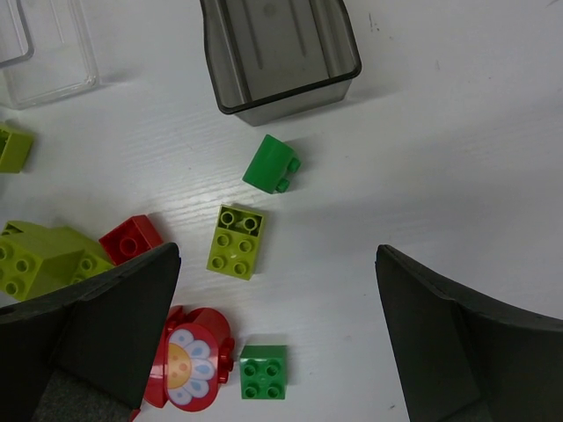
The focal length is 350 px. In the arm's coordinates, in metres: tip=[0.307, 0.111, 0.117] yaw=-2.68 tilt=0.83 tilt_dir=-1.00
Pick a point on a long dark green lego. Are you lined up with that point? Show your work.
Long dark green lego: at (274, 160)
Where the gripper would land if it went straight down: (298, 228)
Gap right in the picture ≈ -0.011 m
Gap up in the picture ≈ 0.046 m
Picture right, in the arm's axes = (cos(yaw), sin(yaw)) = (cos(-2.68), sin(-2.68)) = (-0.895, -0.445)
Picture up, in the arm's axes = (-sin(yaw), cos(yaw)) = (0.445, -0.895)
Move = gap right · picture right + gap up · picture up = -0.011 · (-0.895, -0.445) + 0.046 · (0.445, -0.895) = (0.030, -0.036) m
Target = tip + move = (0.307, 0.111) + (0.030, -0.036) = (0.337, 0.075) m
Distance to move = √(0.030² + (-0.036)²) = 0.047 m
Lined up (within 0.02 m)? 0.047 ≥ 0.02, so no
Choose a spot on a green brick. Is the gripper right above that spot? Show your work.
Green brick: at (262, 362)
Where the gripper would land if it went straight down: (298, 228)
Gap right in the picture ≈ -0.023 m
Gap up in the picture ≈ -0.094 m
Picture right, in the arm's axes = (cos(yaw), sin(yaw)) = (cos(-2.68), sin(-2.68)) = (-0.895, -0.445)
Picture up, in the arm's axes = (-sin(yaw), cos(yaw)) = (0.445, -0.895)
Move = gap right · picture right + gap up · picture up = -0.023 · (-0.895, -0.445) + (-0.094) · (0.445, -0.895) = (-0.021, 0.094) m
Target = tip + move = (0.307, 0.111) + (-0.021, 0.094) = (0.286, 0.205) m
Distance to move = √((-0.021)² + 0.094²) = 0.096 m
Lined up (within 0.02 m)? 0.096 ≥ 0.02, so no
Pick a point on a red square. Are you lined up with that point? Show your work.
Red square: at (134, 237)
Where the gripper would land if it went straight down: (298, 228)
Gap right in the picture ≈ -0.114 m
Gap up in the picture ≈ -0.006 m
Picture right, in the arm's axes = (cos(yaw), sin(yaw)) = (cos(-2.68), sin(-2.68)) = (-0.895, -0.445)
Picture up, in the arm's axes = (-sin(yaw), cos(yaw)) = (0.445, -0.895)
Move = gap right · picture right + gap up · picture up = -0.114 · (-0.895, -0.445) + (-0.006) · (0.445, -0.895) = (0.099, 0.056) m
Target = tip + move = (0.307, 0.111) + (0.099, 0.056) = (0.406, 0.167) m
Distance to move = √(0.099² + 0.056²) = 0.114 m
Lined up (within 0.02 m)? 0.114 ≥ 0.02, so no
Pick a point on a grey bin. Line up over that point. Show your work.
Grey bin: at (282, 56)
Where the gripper would land if it went straight down: (298, 228)
Gap right in the picture ≈ -0.012 m
Gap up in the picture ≈ 0.123 m
Picture right, in the arm's axes = (cos(yaw), sin(yaw)) = (cos(-2.68), sin(-2.68)) = (-0.895, -0.445)
Picture up, in the arm's axes = (-sin(yaw), cos(yaw)) = (0.445, -0.895)
Move = gap right · picture right + gap up · picture up = -0.012 · (-0.895, -0.445) + 0.123 · (0.445, -0.895) = (0.065, -0.105) m
Target = tip + move = (0.307, 0.111) + (0.065, -0.105) = (0.372, 0.006) m
Distance to move = √(0.065² + (-0.105)²) = 0.123 m
Lined up before moving (within 0.02 m)? 0.123 ≥ 0.02, so no
